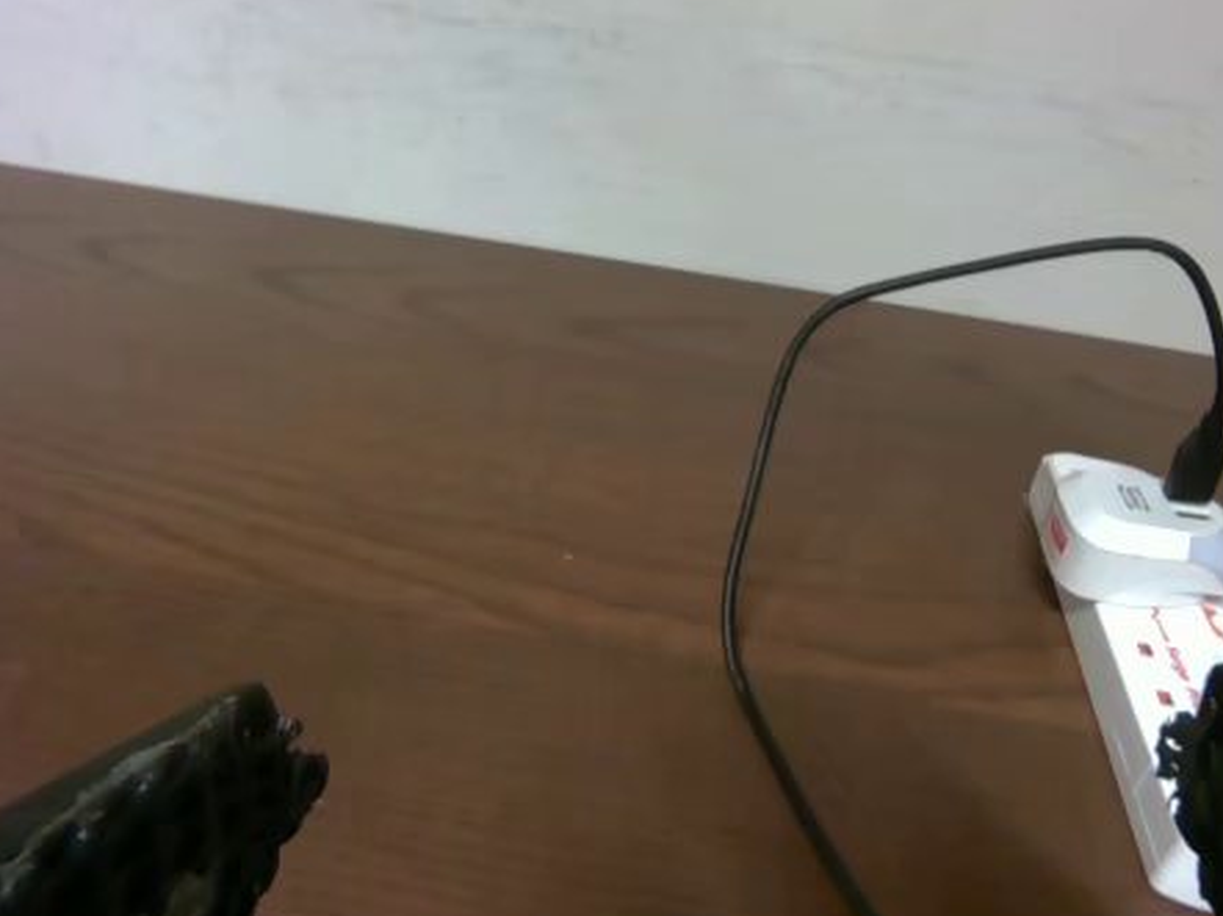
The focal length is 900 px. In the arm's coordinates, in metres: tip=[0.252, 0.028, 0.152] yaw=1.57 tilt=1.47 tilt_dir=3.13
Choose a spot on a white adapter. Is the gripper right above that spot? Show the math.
White adapter: pixel (1149, 557)
Where the gripper would land: below the image
Error right in the image: about 0.168 m
Error up in the image: about 0.198 m
Image right, in the arm's axes = (cos(yaw), sin(yaw)) = (cos(1.57), sin(1.57)) = (0.001, 1.000)
Image up, in the arm's axes = (-sin(yaw), cos(yaw)) = (-1.000, 0.001)
Move = error right * image right + error up * image up = 0.168 * (0.001, 1.000) + 0.198 * (-1.000, 0.001) = (-0.198, 0.168) m
Goal = tip + move = (0.252, 0.028) + (-0.198, 0.168) = (0.054, 0.196) m
Length of the move = sqrt((-0.198)^2 + 0.168^2) = 0.260 m
Lined up (within 0.02 m)? 0.260 >= 0.02, so no
